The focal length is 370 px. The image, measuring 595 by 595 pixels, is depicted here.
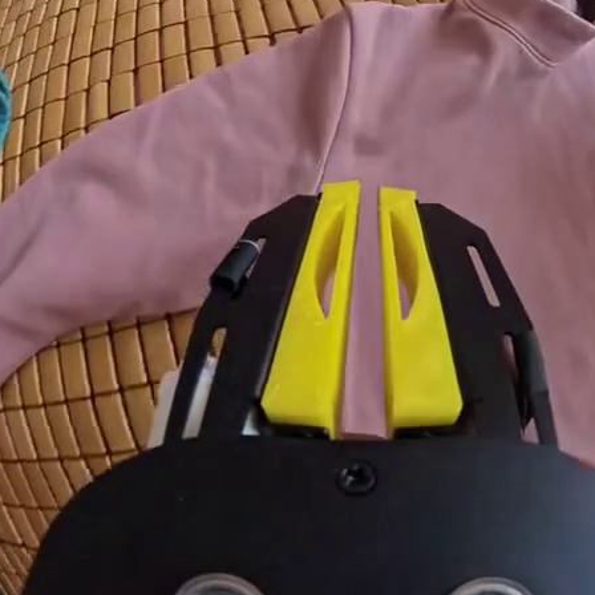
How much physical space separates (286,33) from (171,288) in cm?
24.7

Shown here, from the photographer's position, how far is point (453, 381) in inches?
2.75

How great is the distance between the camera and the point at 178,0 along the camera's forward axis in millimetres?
300

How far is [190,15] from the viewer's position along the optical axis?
29.8 centimetres

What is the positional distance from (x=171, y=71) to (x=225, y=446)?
1.109 ft

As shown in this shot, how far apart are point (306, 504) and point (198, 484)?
17 mm

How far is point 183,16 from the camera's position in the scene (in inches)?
11.74

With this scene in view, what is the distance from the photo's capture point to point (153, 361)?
0.28m

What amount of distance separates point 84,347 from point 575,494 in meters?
0.32

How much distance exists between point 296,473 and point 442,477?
0.073 ft

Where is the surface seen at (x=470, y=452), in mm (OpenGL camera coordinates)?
(26, -26, -55)

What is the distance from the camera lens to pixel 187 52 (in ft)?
0.97

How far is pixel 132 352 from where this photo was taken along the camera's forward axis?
28.0 centimetres

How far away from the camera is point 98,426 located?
0.914ft

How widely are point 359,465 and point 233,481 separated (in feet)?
0.07

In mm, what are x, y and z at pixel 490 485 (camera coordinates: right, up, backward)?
(28, -31, -51)

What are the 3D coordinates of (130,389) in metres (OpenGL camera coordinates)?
(-0.126, -0.074, -0.278)

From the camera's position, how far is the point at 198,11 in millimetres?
298
